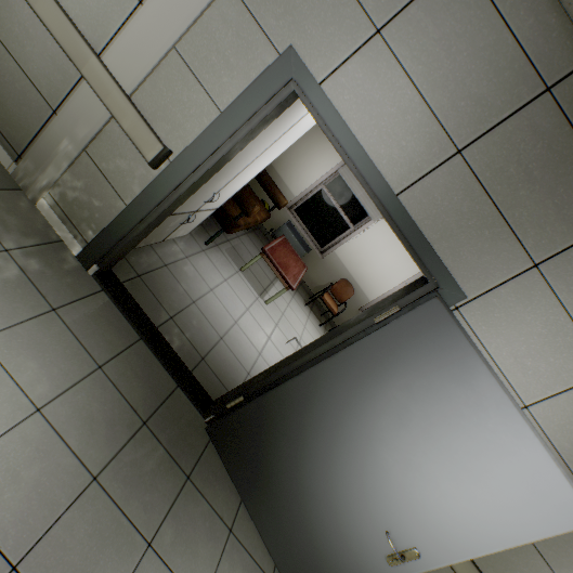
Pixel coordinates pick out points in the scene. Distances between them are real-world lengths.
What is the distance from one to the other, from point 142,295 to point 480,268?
8.78 feet

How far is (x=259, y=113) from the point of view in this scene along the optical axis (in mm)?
2193

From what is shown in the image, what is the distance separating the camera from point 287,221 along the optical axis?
7.29 m

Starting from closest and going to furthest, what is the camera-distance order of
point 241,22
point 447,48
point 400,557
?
point 447,48
point 241,22
point 400,557

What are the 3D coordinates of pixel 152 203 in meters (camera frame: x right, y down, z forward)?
(-0.98, -0.60, 2.45)

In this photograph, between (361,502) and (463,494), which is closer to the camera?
(463,494)

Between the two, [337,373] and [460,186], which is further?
[337,373]

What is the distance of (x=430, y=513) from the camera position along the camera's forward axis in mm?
2240

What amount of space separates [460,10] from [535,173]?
963mm

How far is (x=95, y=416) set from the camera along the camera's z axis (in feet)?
6.91

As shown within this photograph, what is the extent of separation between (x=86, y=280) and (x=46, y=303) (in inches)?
17.3

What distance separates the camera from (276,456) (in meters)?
2.58

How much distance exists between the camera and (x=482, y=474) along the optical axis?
2.14m

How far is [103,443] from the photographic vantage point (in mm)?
2052

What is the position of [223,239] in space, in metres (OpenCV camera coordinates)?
(-1.01, -0.74, 5.45)

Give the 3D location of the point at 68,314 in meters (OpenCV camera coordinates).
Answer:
(-1.54, 0.20, 2.35)

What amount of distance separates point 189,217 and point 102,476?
2.38m

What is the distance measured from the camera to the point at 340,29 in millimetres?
2004

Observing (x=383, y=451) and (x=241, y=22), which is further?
(x=383, y=451)

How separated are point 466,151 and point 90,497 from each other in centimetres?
286

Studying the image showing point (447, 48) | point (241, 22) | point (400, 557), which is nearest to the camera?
point (447, 48)

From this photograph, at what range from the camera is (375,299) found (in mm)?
7427

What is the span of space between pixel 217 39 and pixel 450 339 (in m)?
2.34
